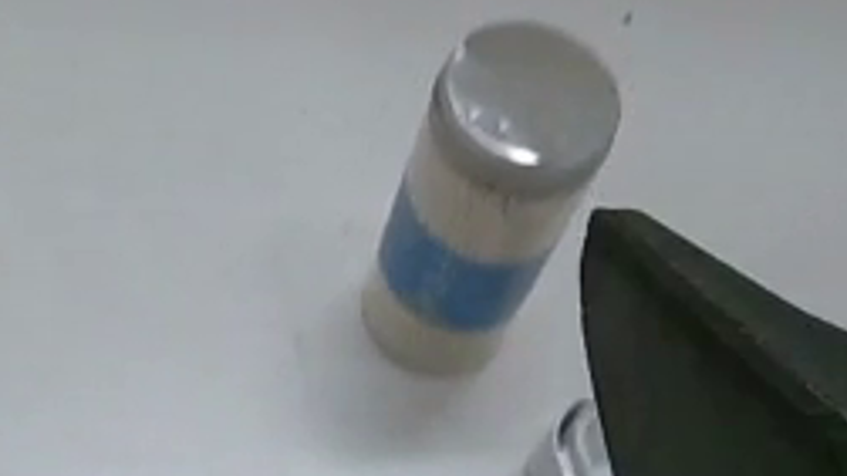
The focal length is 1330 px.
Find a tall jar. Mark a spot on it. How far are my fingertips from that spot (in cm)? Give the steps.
Where the fingertips would meet: pixel (206, 236), depth ≈ 14.9 cm
Tall jar: pixel (480, 200), depth ≈ 42.3 cm
Forward = object depth - fingertip depth = 42.3 - 14.9 = 27.4 cm
Right of the fingertips ≈ 7.7 cm
Down from the fingertips ≈ 2.0 cm
Straight-line distance = sqrt(forward^2 + right^2 + down^2) = sqrt(27.4^2 + 7.7^2 + 2.0^2) = 28.5 cm
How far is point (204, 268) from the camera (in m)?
0.54
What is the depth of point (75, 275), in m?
0.53
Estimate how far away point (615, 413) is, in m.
0.13
